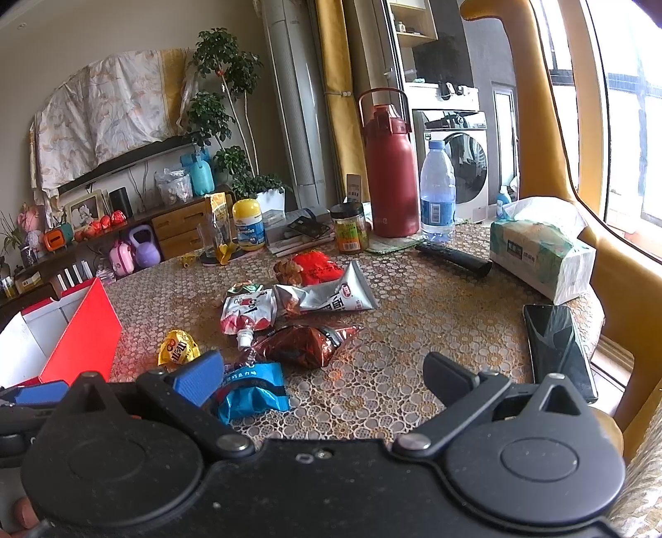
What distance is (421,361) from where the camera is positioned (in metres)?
0.30

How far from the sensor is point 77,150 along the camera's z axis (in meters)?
1.35

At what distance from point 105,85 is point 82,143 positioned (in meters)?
0.39

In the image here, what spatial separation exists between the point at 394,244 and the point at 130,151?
5.867 feet

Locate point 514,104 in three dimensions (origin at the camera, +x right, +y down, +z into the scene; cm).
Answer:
(152.7, -144.1, 184.5)

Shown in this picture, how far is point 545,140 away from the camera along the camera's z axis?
22.44 inches

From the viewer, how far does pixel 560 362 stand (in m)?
0.24

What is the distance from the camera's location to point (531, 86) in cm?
53.2

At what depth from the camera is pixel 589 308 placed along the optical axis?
0.30m

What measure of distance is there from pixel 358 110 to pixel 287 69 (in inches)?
18.60

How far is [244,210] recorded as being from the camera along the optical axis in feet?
2.02

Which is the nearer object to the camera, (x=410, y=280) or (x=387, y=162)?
(x=410, y=280)

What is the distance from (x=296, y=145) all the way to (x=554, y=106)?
4.627 feet

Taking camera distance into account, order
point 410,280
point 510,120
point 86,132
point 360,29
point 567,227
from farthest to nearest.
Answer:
point 510,120
point 86,132
point 360,29
point 410,280
point 567,227

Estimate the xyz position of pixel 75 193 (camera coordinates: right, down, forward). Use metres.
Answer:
(-1.688, -0.598, 1.506)

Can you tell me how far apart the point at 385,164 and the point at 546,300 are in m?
0.37

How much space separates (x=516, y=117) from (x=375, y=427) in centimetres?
267.0

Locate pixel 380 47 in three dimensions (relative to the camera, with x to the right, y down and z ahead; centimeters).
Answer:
(28.4, -122.9, 125.7)

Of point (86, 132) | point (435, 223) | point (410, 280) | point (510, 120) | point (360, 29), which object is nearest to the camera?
point (410, 280)

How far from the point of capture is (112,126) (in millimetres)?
1346

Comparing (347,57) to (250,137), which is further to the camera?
(250,137)

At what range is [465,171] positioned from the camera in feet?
5.85

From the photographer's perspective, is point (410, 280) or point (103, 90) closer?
point (410, 280)
